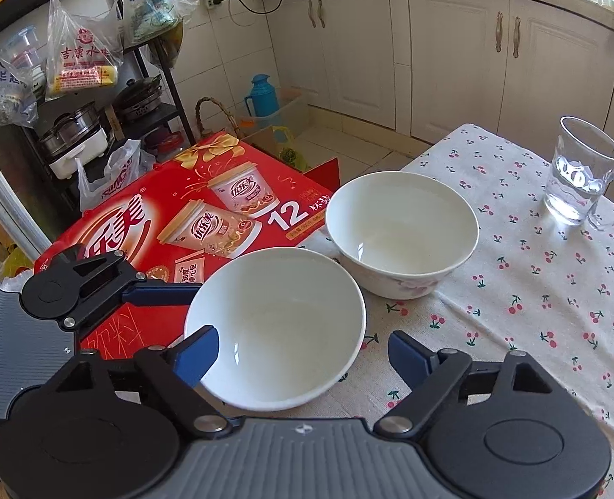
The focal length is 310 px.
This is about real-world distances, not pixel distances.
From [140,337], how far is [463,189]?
0.368 m

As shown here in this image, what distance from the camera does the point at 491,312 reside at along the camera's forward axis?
0.698ft

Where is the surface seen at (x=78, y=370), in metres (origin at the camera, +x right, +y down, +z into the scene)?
(-0.066, 0.034, 0.068)

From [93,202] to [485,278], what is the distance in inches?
41.30

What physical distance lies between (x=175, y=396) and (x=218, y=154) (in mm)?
469

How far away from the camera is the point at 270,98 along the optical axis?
4.625 feet

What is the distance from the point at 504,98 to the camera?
825 millimetres

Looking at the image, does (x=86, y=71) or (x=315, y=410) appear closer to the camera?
(x=315, y=410)

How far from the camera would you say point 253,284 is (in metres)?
0.216

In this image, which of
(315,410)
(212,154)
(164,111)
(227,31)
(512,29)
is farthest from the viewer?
(227,31)

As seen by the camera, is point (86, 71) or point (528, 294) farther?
point (86, 71)

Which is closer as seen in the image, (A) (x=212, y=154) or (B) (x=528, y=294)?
(B) (x=528, y=294)

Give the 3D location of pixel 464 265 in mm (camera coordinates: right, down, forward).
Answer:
(135, 13, 246)

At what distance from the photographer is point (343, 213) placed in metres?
0.241

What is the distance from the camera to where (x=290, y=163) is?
125.0 cm

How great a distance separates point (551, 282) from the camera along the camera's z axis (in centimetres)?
21.7

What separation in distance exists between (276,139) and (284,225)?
1035mm

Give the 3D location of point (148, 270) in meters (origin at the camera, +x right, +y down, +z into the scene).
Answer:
(-0.184, 0.024, 0.334)

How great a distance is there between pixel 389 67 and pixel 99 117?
1.132 meters

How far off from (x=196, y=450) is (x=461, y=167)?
14.93 inches

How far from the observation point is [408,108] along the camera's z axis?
117.4 cm

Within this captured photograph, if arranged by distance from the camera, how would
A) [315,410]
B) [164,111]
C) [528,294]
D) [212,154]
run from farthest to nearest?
[164,111] → [212,154] → [528,294] → [315,410]

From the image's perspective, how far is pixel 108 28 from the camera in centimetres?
66.8
